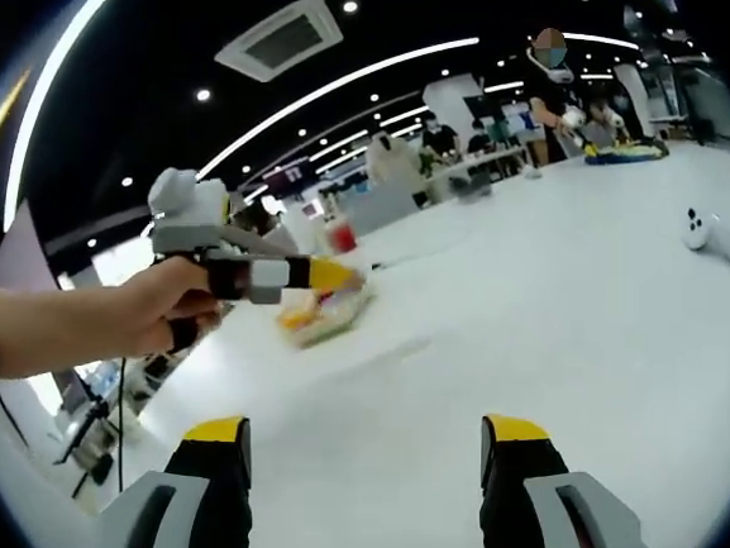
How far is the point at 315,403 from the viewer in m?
0.277

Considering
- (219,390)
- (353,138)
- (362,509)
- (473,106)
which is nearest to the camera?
(362,509)

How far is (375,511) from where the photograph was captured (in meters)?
0.129

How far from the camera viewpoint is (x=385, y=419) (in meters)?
0.213

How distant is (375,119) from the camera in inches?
209.28

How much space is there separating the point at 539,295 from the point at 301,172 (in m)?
3.102

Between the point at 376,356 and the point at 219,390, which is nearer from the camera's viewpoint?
the point at 376,356

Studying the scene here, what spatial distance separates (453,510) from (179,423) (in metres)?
0.489

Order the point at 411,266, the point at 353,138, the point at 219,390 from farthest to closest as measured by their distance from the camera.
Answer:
the point at 353,138
the point at 411,266
the point at 219,390

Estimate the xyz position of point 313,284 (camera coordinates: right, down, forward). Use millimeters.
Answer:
(-45, 9, 229)

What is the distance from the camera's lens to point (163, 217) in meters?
0.170

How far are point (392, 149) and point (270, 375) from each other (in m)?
2.300

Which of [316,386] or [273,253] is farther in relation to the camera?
[316,386]

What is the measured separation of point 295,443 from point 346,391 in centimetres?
8.1

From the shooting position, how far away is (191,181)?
174 millimetres

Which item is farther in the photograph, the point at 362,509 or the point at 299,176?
the point at 299,176

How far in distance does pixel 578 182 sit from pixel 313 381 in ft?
2.663

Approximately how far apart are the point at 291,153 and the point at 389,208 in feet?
14.908

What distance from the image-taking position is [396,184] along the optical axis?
5.114 feet

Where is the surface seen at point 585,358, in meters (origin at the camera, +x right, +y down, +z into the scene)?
(0.181, 0.065, 0.157)

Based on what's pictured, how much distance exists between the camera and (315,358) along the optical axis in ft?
1.222

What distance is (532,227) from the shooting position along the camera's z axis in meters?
0.436

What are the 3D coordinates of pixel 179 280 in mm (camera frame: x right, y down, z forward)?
(-141, 2, 168)
